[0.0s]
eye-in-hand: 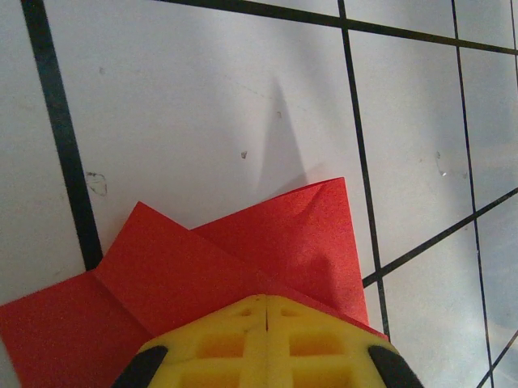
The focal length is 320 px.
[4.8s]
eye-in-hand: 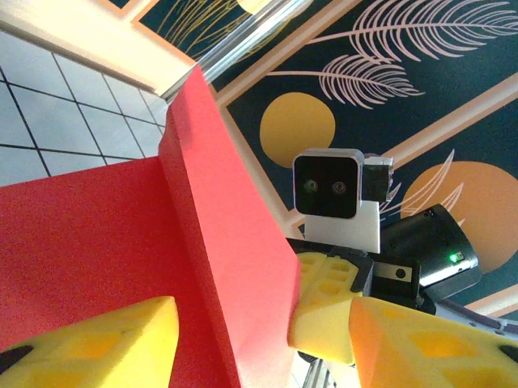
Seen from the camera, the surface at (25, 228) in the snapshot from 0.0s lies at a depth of 6.3cm.
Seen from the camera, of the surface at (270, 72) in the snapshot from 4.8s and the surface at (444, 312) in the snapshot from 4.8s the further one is the surface at (270, 72) in the snapshot from 4.8s.
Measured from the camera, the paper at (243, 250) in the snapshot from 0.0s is 8.9cm away.
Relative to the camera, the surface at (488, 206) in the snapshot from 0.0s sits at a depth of 20.1cm.
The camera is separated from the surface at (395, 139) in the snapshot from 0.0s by 14.0cm.
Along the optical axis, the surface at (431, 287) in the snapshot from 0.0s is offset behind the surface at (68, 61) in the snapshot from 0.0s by 8.9cm.
